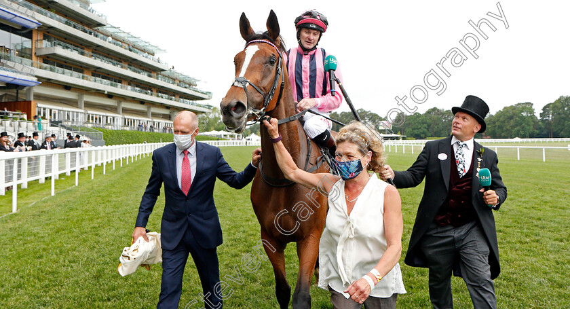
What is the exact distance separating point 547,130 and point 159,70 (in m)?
62.0

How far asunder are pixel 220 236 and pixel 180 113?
1.07m

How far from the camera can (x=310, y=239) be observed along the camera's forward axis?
275 cm

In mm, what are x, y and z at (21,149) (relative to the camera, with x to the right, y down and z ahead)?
(-8956, -161, 11586)

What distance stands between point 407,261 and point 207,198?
1.81 meters

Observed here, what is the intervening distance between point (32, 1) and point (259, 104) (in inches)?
1766

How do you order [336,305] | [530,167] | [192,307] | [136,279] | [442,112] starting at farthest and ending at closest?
[442,112] → [530,167] → [136,279] → [192,307] → [336,305]

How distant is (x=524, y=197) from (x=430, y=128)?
83.2 ft

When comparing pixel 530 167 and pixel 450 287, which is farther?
pixel 530 167

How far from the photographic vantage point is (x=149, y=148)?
86.8 ft

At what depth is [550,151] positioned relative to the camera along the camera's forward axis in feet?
79.4

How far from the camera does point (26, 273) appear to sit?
401 cm

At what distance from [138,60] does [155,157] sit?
54.3 meters

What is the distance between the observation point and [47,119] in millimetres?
32219

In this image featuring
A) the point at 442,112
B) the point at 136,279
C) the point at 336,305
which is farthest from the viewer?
the point at 442,112

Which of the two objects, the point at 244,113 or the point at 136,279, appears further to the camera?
the point at 136,279

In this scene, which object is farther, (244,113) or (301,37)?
(301,37)

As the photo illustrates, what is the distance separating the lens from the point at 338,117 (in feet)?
15.6

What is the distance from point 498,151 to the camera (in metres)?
25.2

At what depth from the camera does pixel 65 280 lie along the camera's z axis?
3.89 m

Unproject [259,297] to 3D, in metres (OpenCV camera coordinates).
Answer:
(-0.27, 1.50, 3.59)

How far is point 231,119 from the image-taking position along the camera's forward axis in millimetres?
2088

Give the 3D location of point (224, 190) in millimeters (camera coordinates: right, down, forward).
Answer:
(-1808, 1083, 10266)
